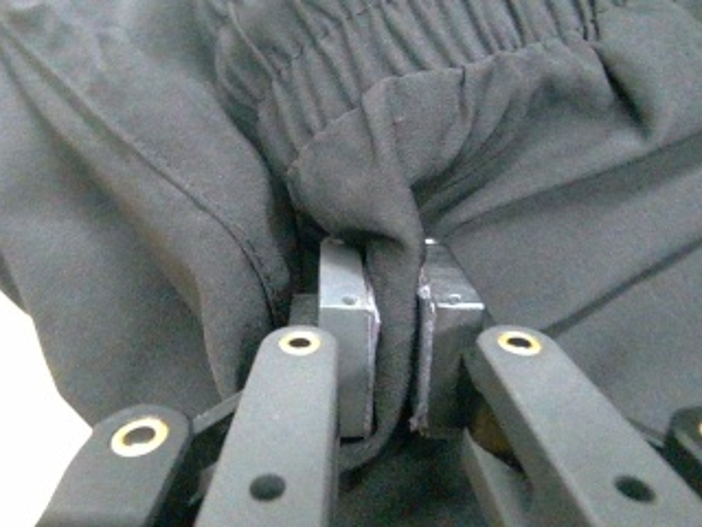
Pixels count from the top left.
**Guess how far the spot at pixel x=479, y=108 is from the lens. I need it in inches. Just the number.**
4.1

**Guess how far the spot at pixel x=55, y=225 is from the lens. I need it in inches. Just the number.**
4.6

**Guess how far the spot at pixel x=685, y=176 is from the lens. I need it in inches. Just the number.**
5.4

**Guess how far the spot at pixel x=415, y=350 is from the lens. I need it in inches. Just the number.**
3.4

